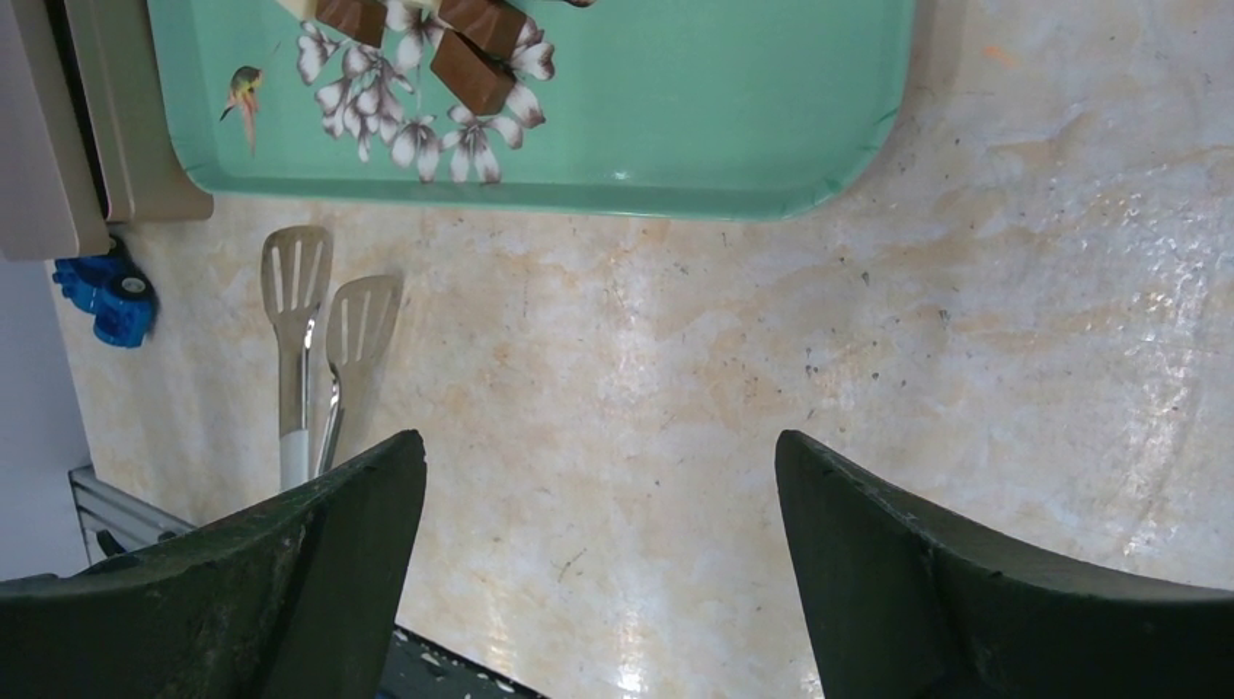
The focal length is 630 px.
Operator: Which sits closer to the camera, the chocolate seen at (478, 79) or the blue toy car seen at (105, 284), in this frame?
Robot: The chocolate
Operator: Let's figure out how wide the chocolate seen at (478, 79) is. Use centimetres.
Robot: 2 cm
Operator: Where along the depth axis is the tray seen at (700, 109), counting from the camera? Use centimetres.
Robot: 24 cm
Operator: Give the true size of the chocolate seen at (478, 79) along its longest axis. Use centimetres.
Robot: 4 cm
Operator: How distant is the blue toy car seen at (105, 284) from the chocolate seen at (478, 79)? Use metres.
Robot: 0.41 m
